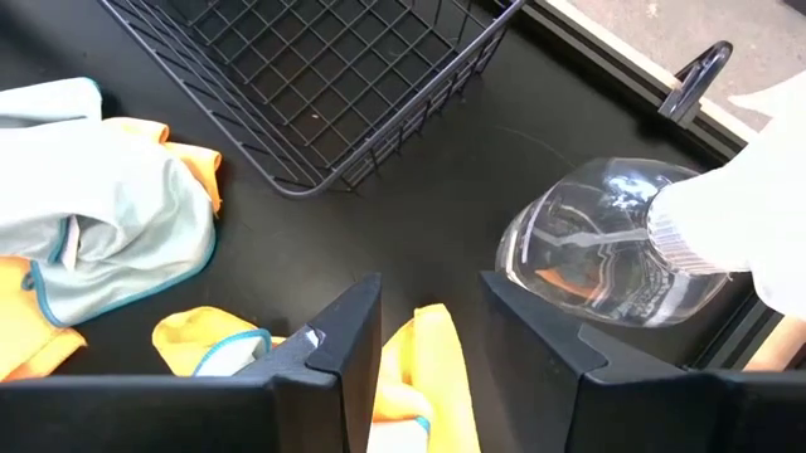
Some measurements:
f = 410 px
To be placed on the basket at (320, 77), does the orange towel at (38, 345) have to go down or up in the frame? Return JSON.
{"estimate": "up"}
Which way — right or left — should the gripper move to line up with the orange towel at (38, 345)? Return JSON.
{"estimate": "left"}
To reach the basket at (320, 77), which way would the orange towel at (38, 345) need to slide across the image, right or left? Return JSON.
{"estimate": "right"}
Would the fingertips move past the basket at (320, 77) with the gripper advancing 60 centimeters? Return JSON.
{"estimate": true}
